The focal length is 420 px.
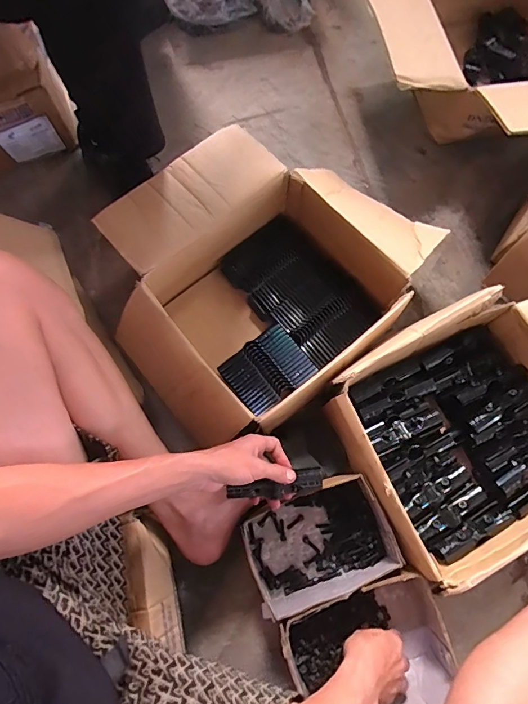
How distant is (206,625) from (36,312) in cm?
51.3

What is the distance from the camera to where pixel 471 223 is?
81.6 centimetres

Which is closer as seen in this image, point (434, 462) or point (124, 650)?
point (124, 650)

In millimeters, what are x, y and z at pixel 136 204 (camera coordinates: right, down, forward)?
(-197, -229, 643)

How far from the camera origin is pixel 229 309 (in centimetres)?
76.3

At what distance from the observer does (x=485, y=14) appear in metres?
0.893

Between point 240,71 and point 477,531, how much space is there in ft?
3.326

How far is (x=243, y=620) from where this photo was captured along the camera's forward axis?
62.7 cm

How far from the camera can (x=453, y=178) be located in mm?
836

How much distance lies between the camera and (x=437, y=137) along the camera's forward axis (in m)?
0.843

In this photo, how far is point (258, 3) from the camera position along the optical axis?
92.5 cm

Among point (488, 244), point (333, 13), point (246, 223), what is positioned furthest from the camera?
point (333, 13)

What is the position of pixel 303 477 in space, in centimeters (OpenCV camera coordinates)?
(5.4, 17.1, 56.6)

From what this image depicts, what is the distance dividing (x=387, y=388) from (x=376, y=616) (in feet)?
1.114

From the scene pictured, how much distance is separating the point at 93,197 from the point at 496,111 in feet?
2.399

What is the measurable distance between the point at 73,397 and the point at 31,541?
15.3 cm

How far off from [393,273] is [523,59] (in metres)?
0.624

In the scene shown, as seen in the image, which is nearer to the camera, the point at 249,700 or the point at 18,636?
the point at 18,636

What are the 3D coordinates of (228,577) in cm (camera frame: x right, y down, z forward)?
(-5.5, 35.0, 64.5)

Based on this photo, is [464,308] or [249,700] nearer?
[249,700]

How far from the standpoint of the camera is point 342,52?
944mm

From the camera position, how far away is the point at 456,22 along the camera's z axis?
35.53 inches

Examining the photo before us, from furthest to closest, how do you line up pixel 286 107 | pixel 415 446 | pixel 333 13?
pixel 333 13 → pixel 286 107 → pixel 415 446
